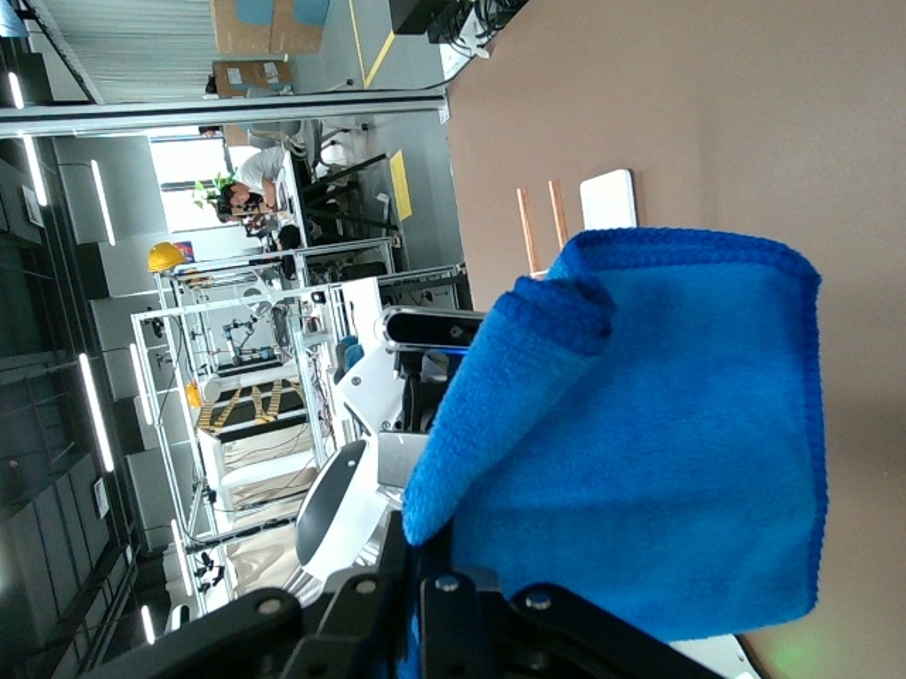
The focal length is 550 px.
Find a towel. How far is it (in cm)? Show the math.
Location: (666, 440)
Edge pixels: (439, 410), (825, 450)
Span in pixels = √((825 - 439)² + (450 - 410)²) = 388 px
Real span ≈ 10.5 cm
Depth = focal length · real span / span in pixels = 550 · 10.5 / 388 = 14.9 cm
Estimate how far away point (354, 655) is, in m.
0.088
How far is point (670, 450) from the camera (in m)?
0.145
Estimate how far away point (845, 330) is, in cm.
51.3
